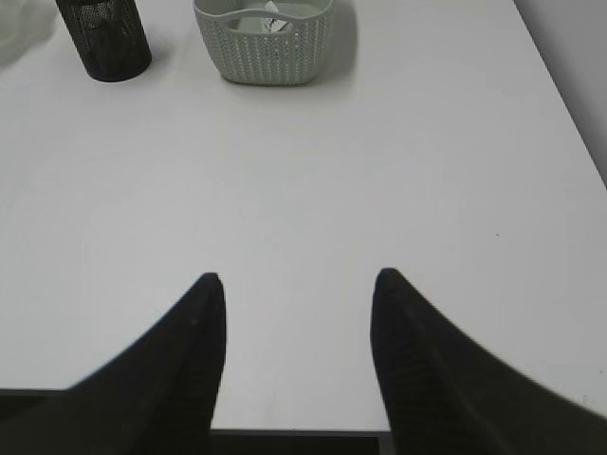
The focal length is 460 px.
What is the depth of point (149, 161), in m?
0.460
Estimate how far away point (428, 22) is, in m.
0.595
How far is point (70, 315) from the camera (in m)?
0.362
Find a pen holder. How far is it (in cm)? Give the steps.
Location: (105, 39)
Edge pixels: (75, 45), (141, 23)
Span in the image = √((141 − 75)² + (45 − 23)²) = 70 px
Real span ≈ 7.5 cm
Distance = focal length × real span ÷ span in the image = 460 × 7.5 ÷ 70 = 49.3 cm
